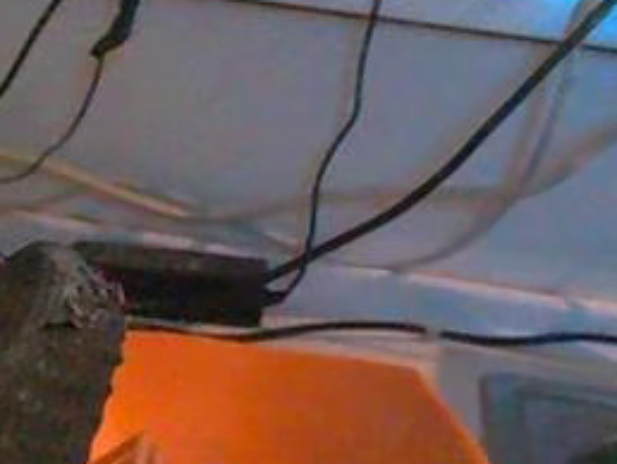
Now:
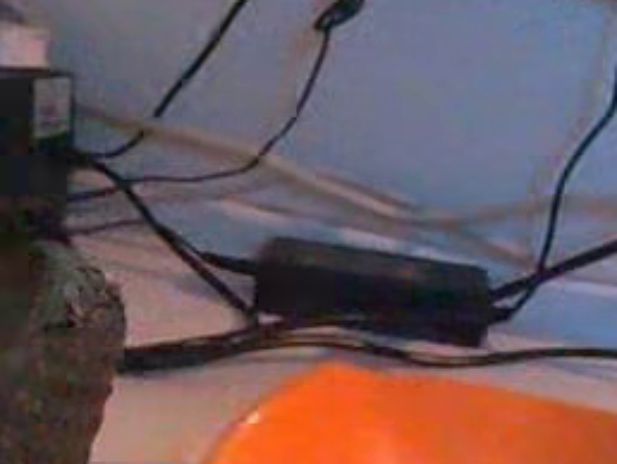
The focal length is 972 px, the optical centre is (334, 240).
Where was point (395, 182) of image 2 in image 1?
[181, 187]
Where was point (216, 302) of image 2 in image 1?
hidden
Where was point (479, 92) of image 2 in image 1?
[246, 104]
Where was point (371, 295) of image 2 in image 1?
[157, 285]
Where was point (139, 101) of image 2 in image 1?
out of view
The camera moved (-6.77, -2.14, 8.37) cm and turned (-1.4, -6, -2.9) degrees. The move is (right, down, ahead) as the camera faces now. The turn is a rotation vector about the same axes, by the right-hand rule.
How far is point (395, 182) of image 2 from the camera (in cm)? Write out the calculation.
Same point in image 1: (181, 187)
Lens distortion: small
With the camera's turn undone = (181, 187) rotated by (1.4, 6, 2.9) degrees = (287, 159)
Parallax in x = 287 − 395 = -108 px
Pixels from centre = 287 − 334 = -47 px
Depth = (focal length × move right − pixels from centre × move ahead) ÷ parallax = (972 × (-6.77) − (-47) × 8.37) ÷ (-108) = (-6580.44 − (-393.39)) ÷ (-108) = -6187.05 ÷ (-108) = 57.3 cm
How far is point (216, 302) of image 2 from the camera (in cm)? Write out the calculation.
Same point in image 1: hidden, so can't triangulate
Depth ≈ 53.8 cm
